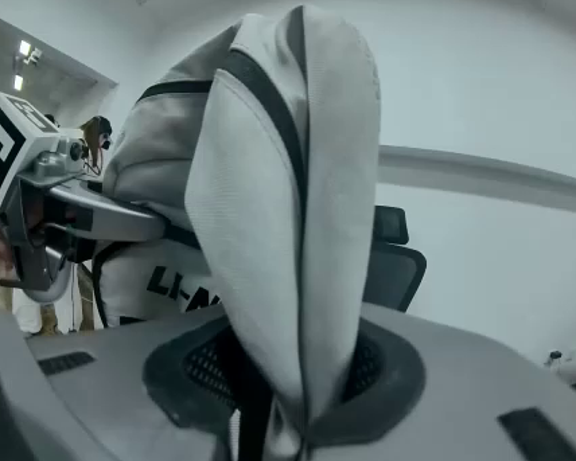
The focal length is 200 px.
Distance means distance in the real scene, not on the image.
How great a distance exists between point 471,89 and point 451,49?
298 millimetres

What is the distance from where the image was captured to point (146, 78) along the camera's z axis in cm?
138.4

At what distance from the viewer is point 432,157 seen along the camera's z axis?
2.735ft

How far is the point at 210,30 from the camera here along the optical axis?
44.96 inches

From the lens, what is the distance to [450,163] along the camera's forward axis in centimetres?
83.5

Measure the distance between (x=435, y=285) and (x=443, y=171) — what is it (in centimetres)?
57.8

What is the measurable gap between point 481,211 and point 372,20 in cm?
128.6

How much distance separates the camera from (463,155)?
702mm

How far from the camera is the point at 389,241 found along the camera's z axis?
859 millimetres

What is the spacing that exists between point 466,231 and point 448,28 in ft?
3.96

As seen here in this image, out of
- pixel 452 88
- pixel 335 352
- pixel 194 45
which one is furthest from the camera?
pixel 194 45

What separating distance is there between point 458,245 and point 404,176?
444mm

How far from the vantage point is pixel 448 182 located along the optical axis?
0.85 m

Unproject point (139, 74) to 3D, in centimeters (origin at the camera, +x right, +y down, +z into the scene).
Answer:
(-156.8, -150.6, 141.2)

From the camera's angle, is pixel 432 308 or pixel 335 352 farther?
pixel 432 308

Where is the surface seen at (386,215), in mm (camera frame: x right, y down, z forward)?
(455, -56, 881)

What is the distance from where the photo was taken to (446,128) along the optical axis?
70.8cm

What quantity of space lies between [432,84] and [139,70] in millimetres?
2554

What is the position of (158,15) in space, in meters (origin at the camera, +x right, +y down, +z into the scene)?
(-1.459, -2.202, 1.189)

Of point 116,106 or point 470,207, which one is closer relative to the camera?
point 470,207

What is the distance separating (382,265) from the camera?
34.18 inches

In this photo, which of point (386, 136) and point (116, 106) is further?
point (116, 106)

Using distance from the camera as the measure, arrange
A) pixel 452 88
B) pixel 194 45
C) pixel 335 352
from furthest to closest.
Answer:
pixel 194 45 → pixel 452 88 → pixel 335 352
